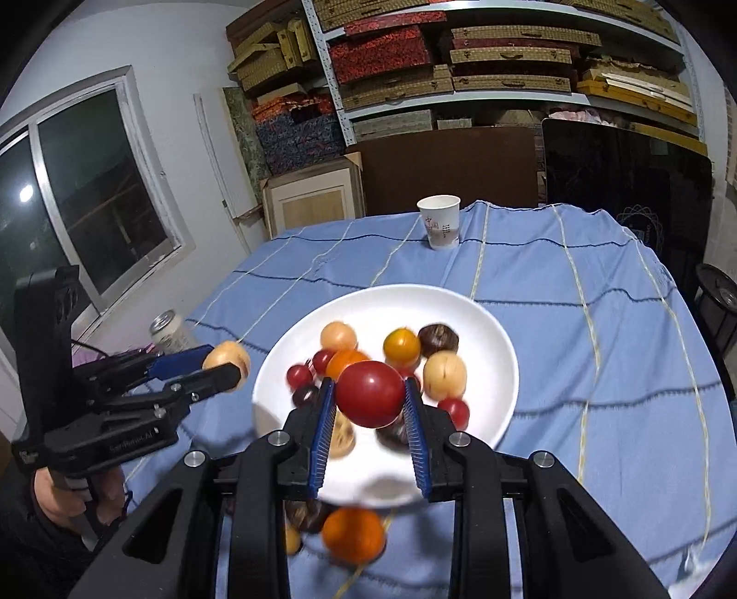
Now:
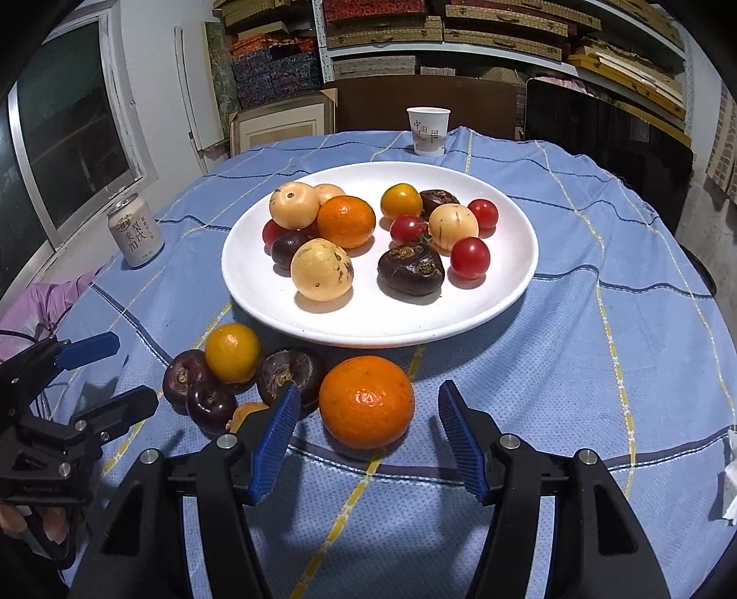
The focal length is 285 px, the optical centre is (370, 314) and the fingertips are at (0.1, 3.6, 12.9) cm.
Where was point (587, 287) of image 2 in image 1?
[567, 423]
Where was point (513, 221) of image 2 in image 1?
[502, 359]
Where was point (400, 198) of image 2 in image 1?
[399, 347]
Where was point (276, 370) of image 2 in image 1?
[296, 507]
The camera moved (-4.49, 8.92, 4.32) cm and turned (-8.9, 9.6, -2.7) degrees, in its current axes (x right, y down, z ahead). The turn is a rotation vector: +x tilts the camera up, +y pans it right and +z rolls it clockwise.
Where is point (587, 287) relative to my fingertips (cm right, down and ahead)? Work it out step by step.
Match in image 1: (567, 423)
Lens distortion: too large to triangulate
Estimated depth ≈ 17.8 cm
Right of the camera ≈ 17.3 cm
Down from the camera ≈ -2.1 cm
Offset = (right, down, depth) − fingertips = (17.3, -2.1, 17.8) − (0.1, 3.6, 12.9) = (17.2, -5.7, 4.9) cm
Is that point where the fingertips would close? no
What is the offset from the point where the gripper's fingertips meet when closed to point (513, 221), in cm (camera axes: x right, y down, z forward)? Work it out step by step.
Match in image 1: (502, 359)
Lens distortion: too large to triangulate
Estimated depth ≈ 21.5 cm
Right of the camera ≈ 12.4 cm
Down from the camera ≈ -8.1 cm
Offset = (right, down, depth) − fingertips = (12.4, -8.1, 21.5) − (0.1, 3.6, 12.9) = (12.3, -11.7, 8.6) cm
Is that point where the fingertips would close? no
